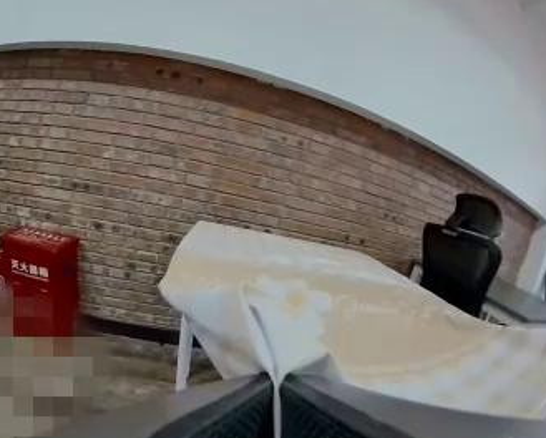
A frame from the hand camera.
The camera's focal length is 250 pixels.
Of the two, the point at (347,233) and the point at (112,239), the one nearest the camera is the point at (112,239).
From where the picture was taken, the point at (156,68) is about 1070mm away.
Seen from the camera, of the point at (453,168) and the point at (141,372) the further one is the point at (453,168).
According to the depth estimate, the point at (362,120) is 1308mm from the camera.
